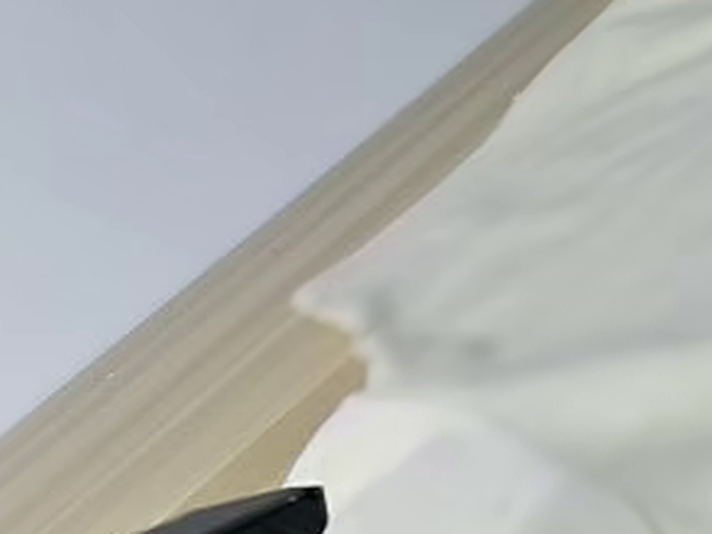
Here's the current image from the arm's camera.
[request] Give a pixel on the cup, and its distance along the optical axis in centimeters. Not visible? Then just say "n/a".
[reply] n/a
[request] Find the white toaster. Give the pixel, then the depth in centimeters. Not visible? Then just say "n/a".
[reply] n/a
[request] How far does the camera sit from pixel column 137, row 1, in centimeters?
[reply] 56.5 cm
[request] Is pixel column 191, row 247 nearer than 30 cm to the camera or not?
[reply] no
[request] What's the camera's distance to the plain pale wall at column 106, row 35, in centimeters? Not visible? Then just say "n/a".
[reply] 56.2 cm
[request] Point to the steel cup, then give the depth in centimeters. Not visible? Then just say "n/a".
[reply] n/a
